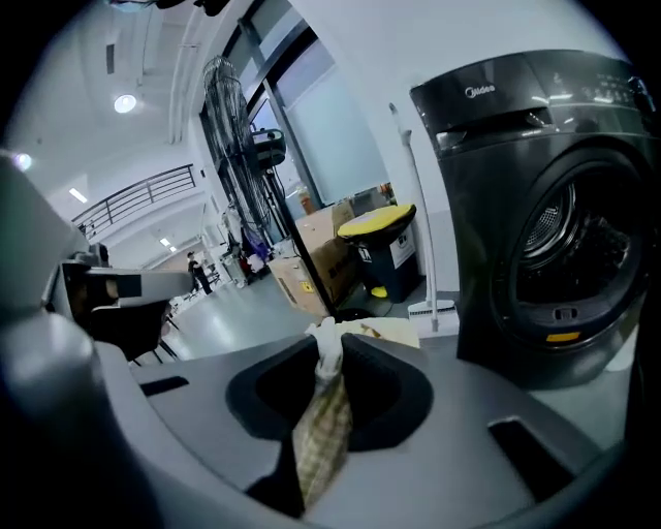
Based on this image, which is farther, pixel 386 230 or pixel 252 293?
pixel 252 293

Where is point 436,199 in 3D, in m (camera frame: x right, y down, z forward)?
(0.514, -0.292, 0.669)

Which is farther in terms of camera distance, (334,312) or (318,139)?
(318,139)

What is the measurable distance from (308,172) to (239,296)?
7.174 feet

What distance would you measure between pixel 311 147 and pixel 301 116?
0.398m

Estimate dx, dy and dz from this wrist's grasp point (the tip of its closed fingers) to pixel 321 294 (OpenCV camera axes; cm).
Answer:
(-4.8, 12.8, 66.6)

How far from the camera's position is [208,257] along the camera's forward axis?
13.345 feet

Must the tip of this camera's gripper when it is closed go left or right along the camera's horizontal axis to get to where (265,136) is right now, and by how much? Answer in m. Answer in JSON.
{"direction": "left", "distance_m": 0.257}

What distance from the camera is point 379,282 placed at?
0.986 m

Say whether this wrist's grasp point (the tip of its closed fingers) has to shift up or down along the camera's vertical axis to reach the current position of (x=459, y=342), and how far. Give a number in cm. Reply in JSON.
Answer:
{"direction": "down", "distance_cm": 17.9}

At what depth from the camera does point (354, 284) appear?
1.281m

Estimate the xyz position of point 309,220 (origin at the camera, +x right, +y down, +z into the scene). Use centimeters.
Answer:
(-20.3, -33.3, 133.4)

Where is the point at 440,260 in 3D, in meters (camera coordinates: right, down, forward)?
(0.609, 0.012, 0.785)

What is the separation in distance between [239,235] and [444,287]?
123.27 inches

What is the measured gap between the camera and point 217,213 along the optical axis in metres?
3.509

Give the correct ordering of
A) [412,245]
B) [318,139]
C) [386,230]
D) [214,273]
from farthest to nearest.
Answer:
[214,273]
[318,139]
[412,245]
[386,230]

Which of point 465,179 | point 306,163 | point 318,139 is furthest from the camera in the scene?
point 306,163

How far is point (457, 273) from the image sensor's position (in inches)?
29.45

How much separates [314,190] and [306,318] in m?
1.358

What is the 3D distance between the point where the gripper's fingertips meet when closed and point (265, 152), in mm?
677

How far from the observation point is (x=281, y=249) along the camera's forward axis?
1456mm

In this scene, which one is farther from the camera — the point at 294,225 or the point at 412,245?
the point at 412,245

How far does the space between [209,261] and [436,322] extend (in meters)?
5.481

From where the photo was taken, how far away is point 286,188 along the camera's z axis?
1979 mm

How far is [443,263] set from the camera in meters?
0.781

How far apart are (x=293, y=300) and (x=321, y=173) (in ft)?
4.418

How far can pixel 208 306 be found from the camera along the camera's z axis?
2.464 m
